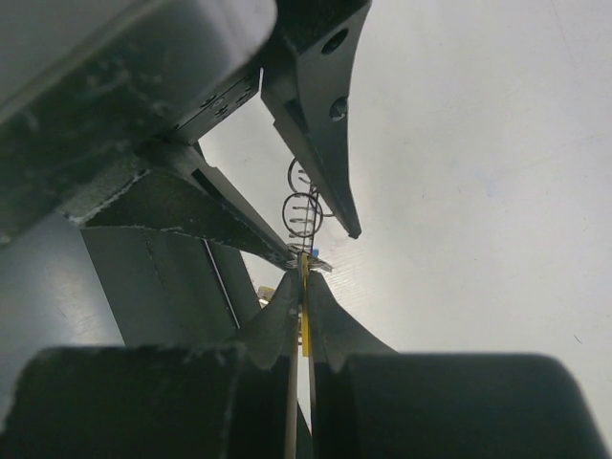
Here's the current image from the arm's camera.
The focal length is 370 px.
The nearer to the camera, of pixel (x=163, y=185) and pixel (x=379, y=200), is pixel (x=163, y=185).
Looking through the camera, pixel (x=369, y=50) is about 430 mm away.
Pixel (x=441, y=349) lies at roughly 452 mm from the camera.
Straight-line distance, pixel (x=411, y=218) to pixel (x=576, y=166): 208 mm.
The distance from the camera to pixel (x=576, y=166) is 443 mm.
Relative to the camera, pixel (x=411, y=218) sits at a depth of 441 mm.
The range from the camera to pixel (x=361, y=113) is 433 mm.
